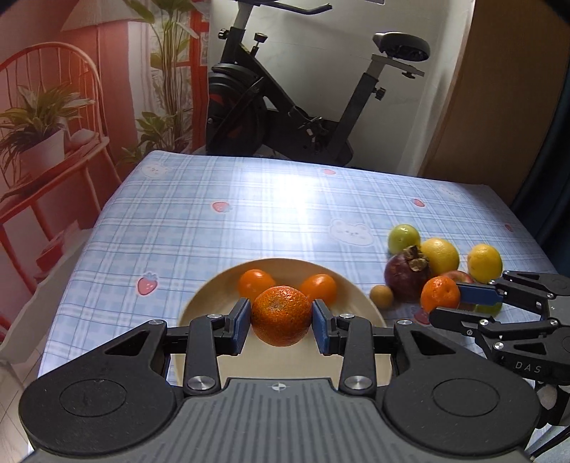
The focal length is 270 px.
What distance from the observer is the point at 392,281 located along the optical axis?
27.5 cm

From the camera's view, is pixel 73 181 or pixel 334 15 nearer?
pixel 73 181

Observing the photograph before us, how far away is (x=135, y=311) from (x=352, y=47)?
1.298 m

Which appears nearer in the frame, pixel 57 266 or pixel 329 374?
pixel 329 374

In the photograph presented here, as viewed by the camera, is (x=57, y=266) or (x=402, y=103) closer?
(x=57, y=266)

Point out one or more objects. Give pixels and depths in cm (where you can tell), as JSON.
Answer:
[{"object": "exercise bike", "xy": [285, 118]}, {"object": "cream plate", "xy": [210, 295], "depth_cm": 25.0}, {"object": "red apple", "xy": [454, 274]}, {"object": "dark purple mangosteen", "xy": [406, 281], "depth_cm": 26.4}, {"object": "checked tablecloth", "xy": [228, 228], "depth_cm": 34.8}, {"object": "green fruit", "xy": [403, 237], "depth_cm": 32.1}]

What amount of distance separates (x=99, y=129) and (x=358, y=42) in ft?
3.635

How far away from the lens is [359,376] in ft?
0.206

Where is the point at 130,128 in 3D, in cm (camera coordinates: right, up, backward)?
(-47.4, 35.9, -69.5)

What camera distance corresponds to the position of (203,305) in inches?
9.55

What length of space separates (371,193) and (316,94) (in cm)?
97.1

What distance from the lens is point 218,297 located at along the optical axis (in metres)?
0.255

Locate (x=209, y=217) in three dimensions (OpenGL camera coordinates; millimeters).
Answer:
(-97, 32, -360)

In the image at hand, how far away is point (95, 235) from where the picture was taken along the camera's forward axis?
0.312 metres

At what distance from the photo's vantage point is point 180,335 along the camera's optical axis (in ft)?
0.298

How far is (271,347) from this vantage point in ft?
0.776

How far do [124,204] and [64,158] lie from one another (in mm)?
390

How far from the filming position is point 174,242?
32.1 cm
